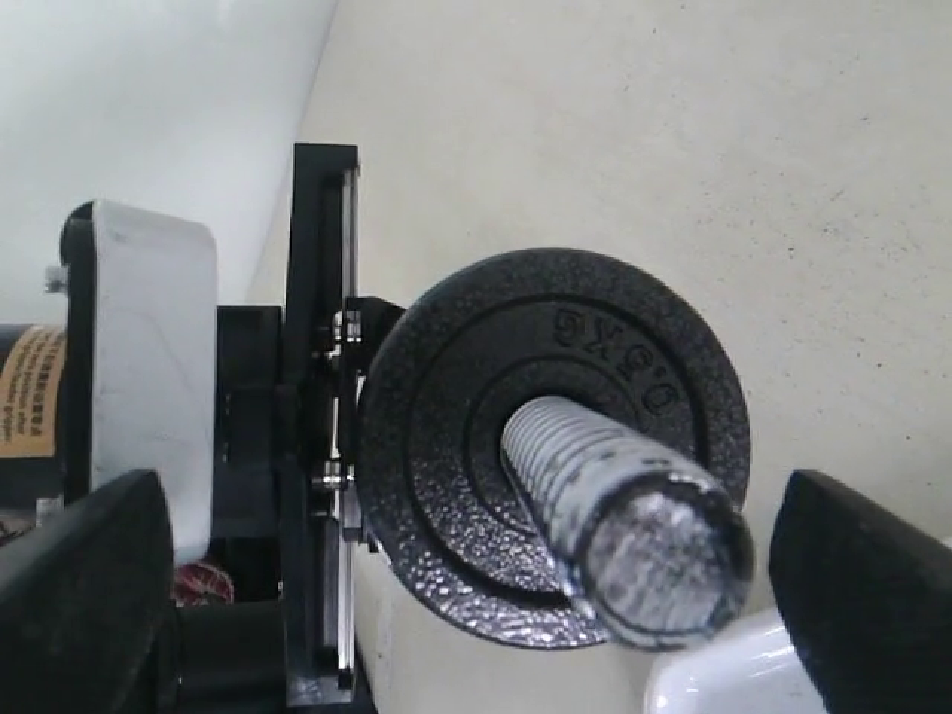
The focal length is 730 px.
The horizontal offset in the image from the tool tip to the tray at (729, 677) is 97 mm right.
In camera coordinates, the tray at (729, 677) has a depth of 275 mm.
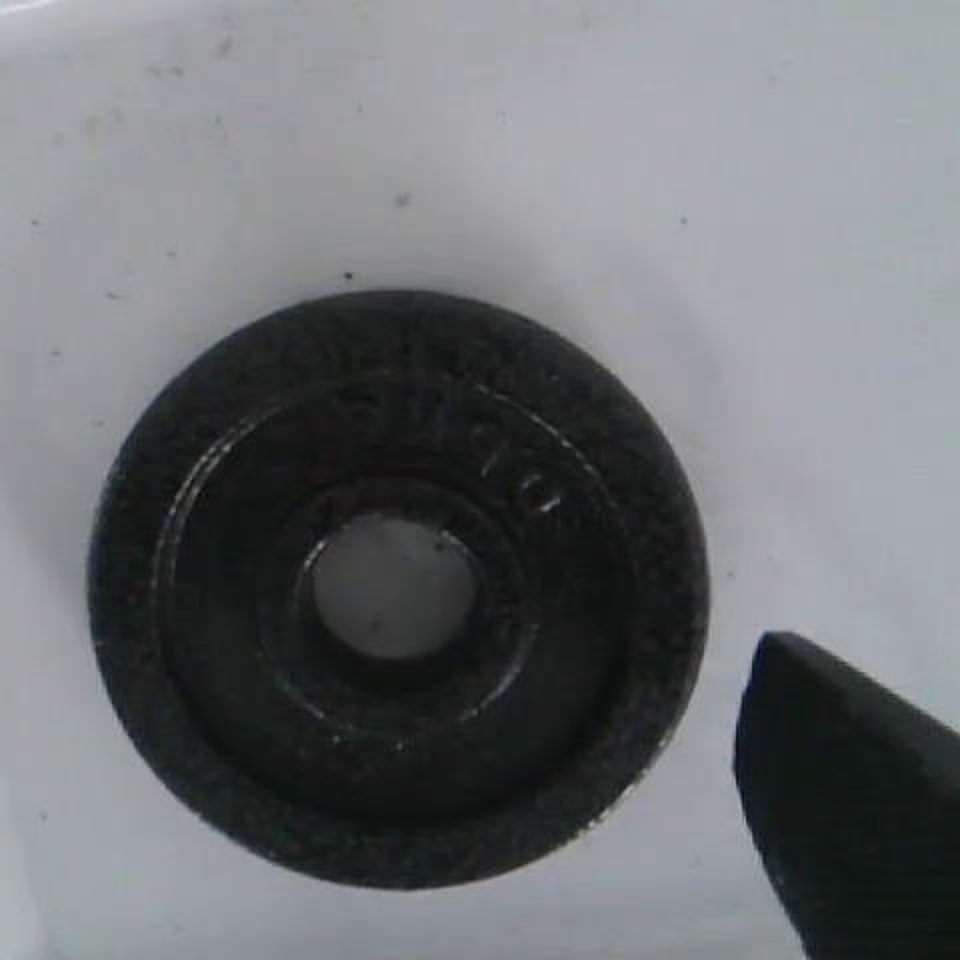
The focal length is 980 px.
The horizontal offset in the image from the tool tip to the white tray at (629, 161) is 39 mm right.
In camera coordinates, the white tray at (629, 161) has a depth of 143 mm.
